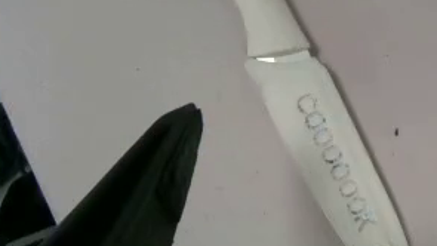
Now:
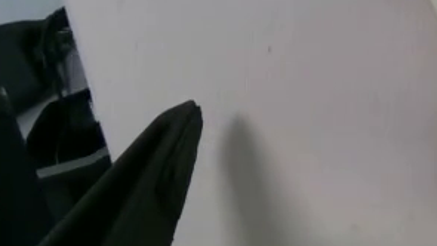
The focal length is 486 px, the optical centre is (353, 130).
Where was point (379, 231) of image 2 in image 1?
[219, 158]
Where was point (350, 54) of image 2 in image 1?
[177, 33]
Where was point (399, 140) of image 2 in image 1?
[220, 88]
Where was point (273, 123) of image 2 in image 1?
[132, 92]
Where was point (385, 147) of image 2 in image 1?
[212, 95]
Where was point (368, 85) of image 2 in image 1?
[193, 53]
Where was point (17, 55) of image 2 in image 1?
out of view
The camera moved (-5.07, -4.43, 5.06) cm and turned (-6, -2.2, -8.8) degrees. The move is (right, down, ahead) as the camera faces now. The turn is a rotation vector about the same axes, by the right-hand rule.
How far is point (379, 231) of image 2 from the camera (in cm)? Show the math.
In image 1: (219, 158)
Lens distortion: small
Without the rotation = (219, 158) rotated by (6, 2.2, 8.8) degrees = (240, 88)
Shift in y = 88 - 231 = -143 px
Pixels from centre = 88 - 130 = -42 px
Depth = (focal length × move down - pixels from centre × move ahead) / shift = (486 × (-4.43) - (-42) × 5.06) / (-143) = (-2152.98 - (-212.52)) / (-143) = -1940.46 / (-143) = 13.6 cm
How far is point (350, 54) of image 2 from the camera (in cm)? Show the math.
In image 1: (177, 33)
Lens distortion: small
Without the rotation = (177, 33) rotated by (6, 2.2, 8.8) degrees = (214, -45)
Shift in x = 214 - 350 = -136 px
Pixels from centre = 214 - 353 = -139 px
Depth = (focal length × move right - pixels from centre × move ahead) / shift = (486 × (-5.07) - (-139) × 5.06) / (-136) = (-2464.02 - (-703.34)) / (-136) = -1760.68 / (-136) = 12.9 cm
